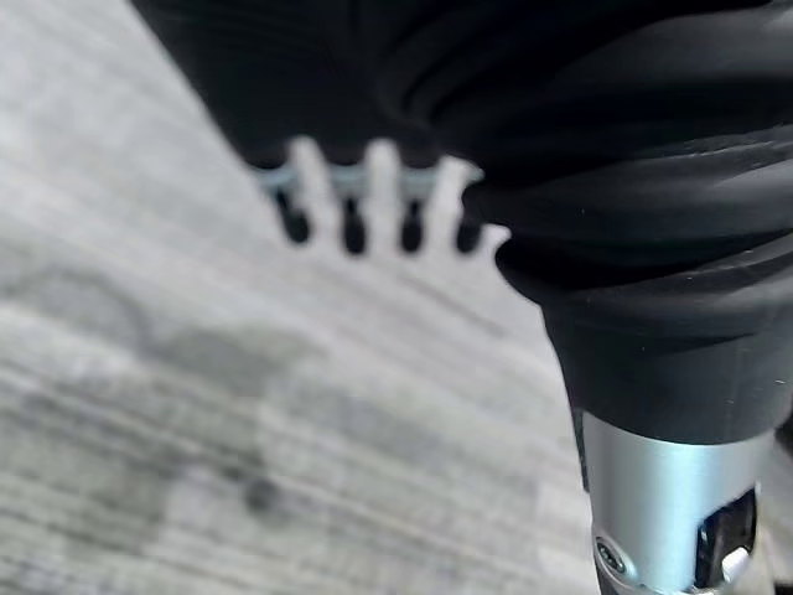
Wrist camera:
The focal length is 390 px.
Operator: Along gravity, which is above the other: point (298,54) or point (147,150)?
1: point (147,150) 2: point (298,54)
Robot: 2: point (298,54)
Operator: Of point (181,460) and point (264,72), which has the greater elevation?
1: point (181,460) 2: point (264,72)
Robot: 2: point (264,72)
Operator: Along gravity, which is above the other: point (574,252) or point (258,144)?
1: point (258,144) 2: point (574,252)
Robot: 2: point (574,252)
